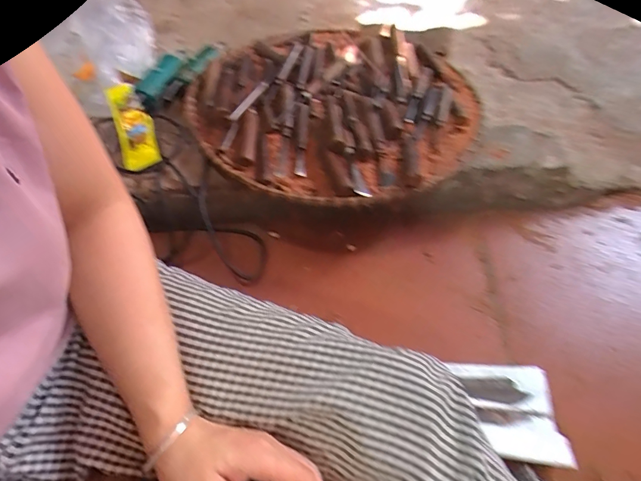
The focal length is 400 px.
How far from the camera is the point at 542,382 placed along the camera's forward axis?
556 mm

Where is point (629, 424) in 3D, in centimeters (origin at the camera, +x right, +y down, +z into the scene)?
(39.8, 23.7, 51.9)

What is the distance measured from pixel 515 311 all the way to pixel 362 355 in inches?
15.01

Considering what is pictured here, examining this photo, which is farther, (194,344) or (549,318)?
(549,318)

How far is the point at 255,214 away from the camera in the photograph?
681 mm

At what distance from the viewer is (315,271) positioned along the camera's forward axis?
663 mm

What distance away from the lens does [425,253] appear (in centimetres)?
67.5

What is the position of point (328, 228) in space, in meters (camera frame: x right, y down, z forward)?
(0.014, -0.021, 0.677)

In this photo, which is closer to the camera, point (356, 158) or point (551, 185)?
point (356, 158)

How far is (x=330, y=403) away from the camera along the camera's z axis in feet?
1.071

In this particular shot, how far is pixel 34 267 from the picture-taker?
232 millimetres

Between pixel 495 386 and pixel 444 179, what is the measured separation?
31.0 cm

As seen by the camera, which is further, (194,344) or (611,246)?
(611,246)

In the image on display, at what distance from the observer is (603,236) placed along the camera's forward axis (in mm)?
717

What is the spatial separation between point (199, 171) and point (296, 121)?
0.179 metres

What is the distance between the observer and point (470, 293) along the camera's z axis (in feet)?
2.087

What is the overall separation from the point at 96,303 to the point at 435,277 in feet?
1.614

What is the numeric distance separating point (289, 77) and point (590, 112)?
2.623 ft

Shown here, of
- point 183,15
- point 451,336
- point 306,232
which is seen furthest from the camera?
point 183,15

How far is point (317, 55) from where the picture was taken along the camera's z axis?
2.465 feet

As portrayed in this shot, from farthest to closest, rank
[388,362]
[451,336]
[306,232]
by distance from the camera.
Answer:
[306,232] > [451,336] > [388,362]

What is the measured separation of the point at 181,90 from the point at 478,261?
623 mm

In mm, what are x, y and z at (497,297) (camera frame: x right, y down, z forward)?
(278, 91, 635)
